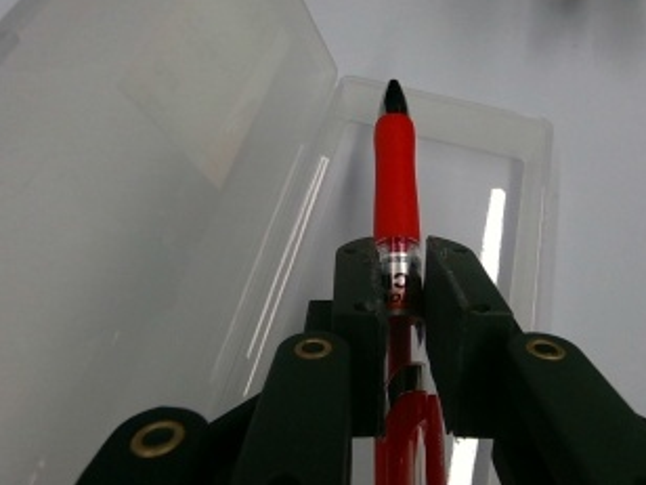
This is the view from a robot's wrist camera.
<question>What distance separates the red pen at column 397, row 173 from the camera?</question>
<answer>10.3 centimetres</answer>
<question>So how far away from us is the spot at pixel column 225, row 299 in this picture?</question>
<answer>13.2 centimetres</answer>
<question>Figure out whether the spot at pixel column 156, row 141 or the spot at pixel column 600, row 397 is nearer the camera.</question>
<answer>the spot at pixel column 600, row 397</answer>
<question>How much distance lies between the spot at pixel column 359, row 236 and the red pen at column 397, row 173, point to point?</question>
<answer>4.8 centimetres</answer>
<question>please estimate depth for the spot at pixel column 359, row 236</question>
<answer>14.9 centimetres</answer>
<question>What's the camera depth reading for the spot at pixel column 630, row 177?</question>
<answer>15.5 centimetres</answer>
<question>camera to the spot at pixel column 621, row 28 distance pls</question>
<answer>18.9 centimetres</answer>
